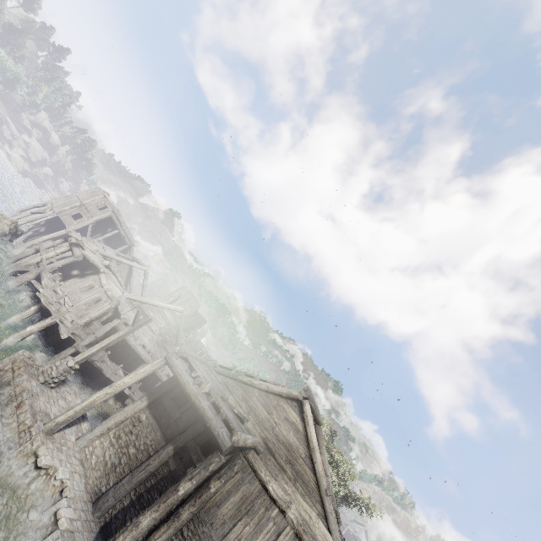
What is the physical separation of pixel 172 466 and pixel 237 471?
2.57 metres

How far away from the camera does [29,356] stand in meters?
11.4

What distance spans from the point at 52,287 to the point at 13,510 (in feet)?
41.1

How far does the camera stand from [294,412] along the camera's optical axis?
11.5 metres

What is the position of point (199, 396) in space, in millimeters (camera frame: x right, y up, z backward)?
(-2664, -4739, -10211)

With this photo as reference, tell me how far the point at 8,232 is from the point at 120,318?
16.5m

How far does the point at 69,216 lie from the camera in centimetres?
3088

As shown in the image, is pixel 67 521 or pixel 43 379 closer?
pixel 67 521

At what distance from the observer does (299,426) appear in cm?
1115

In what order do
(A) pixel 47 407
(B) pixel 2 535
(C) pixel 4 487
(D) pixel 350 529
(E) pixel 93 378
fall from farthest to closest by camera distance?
(D) pixel 350 529, (E) pixel 93 378, (A) pixel 47 407, (C) pixel 4 487, (B) pixel 2 535

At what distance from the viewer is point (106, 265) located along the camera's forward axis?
21891mm

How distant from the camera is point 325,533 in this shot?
29.6 ft

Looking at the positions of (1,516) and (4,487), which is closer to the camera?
(1,516)

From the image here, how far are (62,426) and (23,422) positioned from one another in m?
1.16

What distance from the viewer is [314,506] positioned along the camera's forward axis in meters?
9.54

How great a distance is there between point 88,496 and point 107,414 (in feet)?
29.6

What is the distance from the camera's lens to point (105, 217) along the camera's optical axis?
32969 millimetres

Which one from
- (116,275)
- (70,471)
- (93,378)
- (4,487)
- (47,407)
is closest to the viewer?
(4,487)

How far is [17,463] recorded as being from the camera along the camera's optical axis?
8.68 meters

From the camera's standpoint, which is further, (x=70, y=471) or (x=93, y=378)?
(x=93, y=378)

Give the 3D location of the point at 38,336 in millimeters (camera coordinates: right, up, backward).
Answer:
(-14127, -4040, -16469)

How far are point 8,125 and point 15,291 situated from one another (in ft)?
301

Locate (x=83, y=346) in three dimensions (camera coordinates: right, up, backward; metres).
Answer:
(-11.09, -4.48, -16.02)
